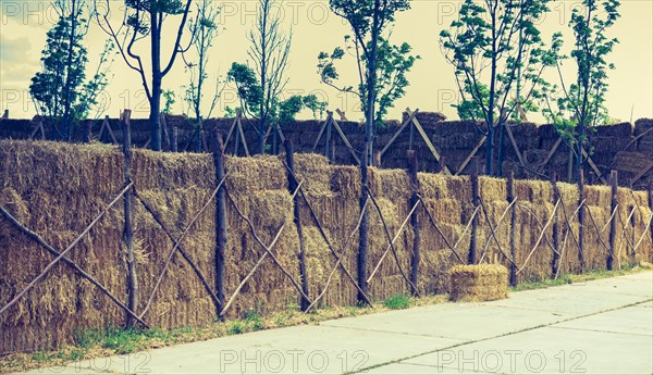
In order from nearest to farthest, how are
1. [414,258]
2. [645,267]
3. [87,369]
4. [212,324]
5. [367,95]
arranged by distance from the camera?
[87,369]
[212,324]
[414,258]
[645,267]
[367,95]

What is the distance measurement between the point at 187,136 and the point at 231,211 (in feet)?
97.5

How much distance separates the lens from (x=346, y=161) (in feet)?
124

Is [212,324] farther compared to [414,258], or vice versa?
[414,258]

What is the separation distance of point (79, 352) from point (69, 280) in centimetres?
84

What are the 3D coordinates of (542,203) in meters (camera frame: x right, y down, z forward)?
(4.58, 0.35, 22.19)

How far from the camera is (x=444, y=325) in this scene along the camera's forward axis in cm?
1351

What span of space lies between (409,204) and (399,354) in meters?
6.45

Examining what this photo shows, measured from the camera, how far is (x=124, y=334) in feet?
36.9

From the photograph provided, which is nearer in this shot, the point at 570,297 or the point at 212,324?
the point at 212,324

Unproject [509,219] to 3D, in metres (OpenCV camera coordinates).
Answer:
(3.60, 0.62, 20.53)

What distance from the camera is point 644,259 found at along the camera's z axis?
2875 centimetres

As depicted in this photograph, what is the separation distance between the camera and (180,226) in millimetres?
12203

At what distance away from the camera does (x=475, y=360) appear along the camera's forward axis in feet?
34.8

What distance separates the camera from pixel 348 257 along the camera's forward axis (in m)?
15.4

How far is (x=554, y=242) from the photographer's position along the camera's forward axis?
74.9 feet

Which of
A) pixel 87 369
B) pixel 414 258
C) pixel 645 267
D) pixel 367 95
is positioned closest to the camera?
pixel 87 369

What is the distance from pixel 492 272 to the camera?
17.2 meters

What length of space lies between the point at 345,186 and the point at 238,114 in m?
25.9

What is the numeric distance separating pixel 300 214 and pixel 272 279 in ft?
3.58

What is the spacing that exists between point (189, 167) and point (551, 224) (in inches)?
480

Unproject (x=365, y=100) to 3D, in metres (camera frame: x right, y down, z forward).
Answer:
(1.22, -2.75, 33.09)
